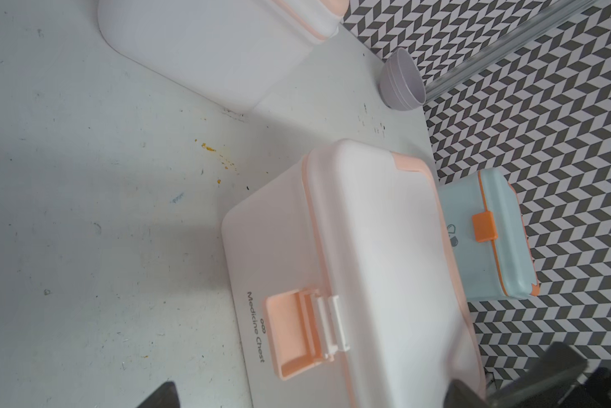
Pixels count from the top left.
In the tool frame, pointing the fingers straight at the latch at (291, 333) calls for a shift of 0.2 centimeters to the left and 4.5 centimeters down.
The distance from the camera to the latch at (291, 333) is 17.3 centimeters.
